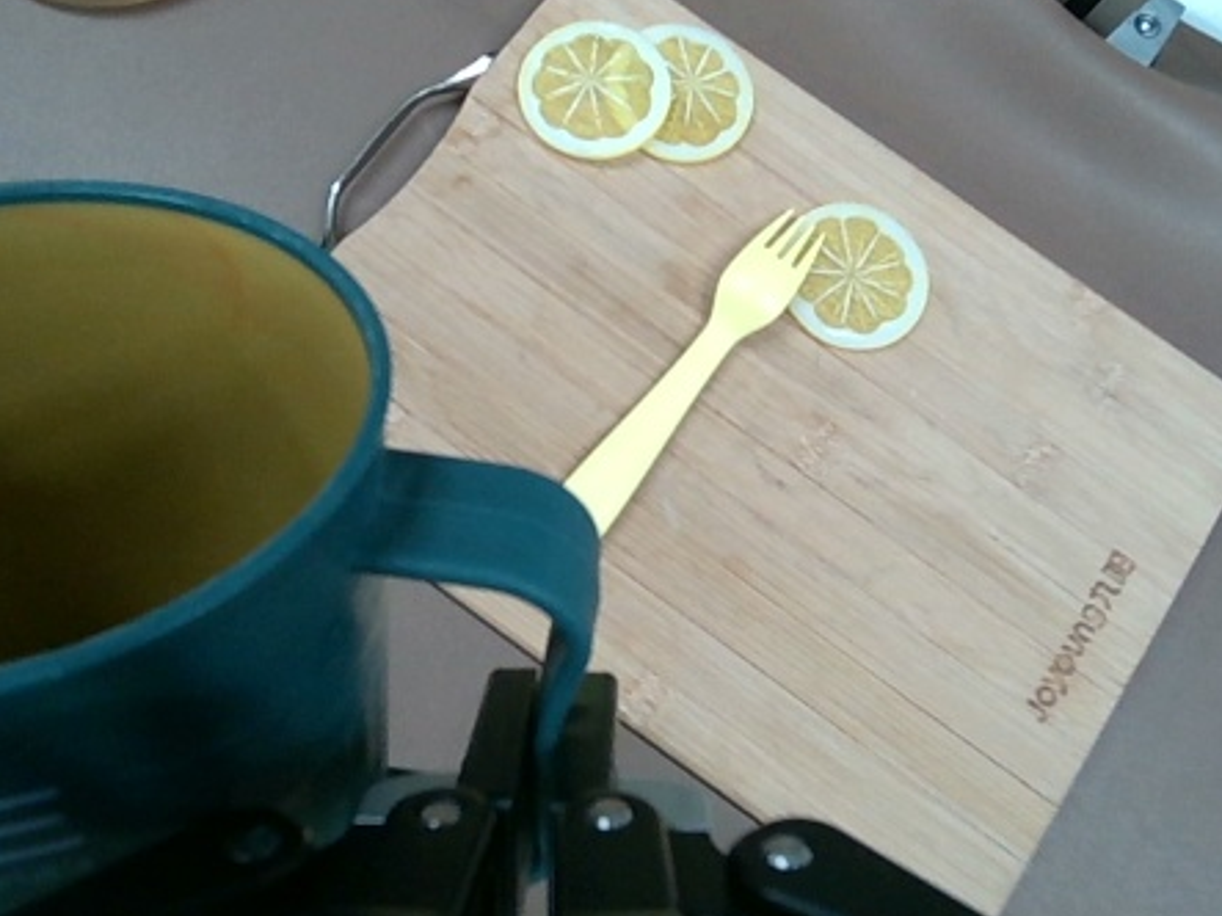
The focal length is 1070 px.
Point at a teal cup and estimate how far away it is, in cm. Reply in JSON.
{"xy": [73, 503], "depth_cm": 14.9}
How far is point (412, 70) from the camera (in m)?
0.431
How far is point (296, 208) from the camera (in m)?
0.414
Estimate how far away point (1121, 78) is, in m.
0.446
